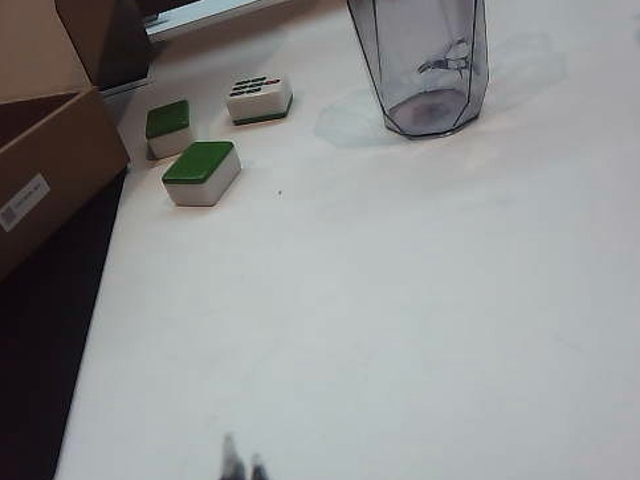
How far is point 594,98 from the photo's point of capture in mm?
367

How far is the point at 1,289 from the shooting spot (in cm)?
35.6

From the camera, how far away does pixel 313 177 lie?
0.377 m

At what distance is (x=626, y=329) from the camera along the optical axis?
23.6 centimetres

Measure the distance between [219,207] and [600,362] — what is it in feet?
0.764

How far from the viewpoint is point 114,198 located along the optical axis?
41.8 cm

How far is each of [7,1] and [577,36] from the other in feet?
1.480

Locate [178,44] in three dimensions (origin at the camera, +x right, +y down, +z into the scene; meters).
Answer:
(-0.154, -0.212, 0.650)

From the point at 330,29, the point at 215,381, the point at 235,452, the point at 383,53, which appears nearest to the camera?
the point at 235,452

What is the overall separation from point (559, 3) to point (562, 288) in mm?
321

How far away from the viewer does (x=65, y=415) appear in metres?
0.268

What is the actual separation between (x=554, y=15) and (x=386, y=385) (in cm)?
36.3

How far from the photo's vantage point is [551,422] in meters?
0.214

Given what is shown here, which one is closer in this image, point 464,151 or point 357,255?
point 357,255

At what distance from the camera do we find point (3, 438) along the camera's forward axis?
0.266 meters

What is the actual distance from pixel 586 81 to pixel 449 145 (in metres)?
0.100

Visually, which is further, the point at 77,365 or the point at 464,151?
the point at 464,151

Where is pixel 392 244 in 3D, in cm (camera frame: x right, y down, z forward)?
(3.7, 0.2, 30.8)

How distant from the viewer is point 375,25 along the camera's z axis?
0.336 meters

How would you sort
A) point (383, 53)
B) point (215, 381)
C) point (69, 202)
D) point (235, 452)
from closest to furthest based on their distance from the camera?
point (235, 452) < point (215, 381) < point (383, 53) < point (69, 202)

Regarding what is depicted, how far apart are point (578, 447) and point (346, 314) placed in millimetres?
109

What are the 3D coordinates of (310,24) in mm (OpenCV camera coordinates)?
(-9, -212, 596)

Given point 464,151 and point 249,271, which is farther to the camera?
point 464,151
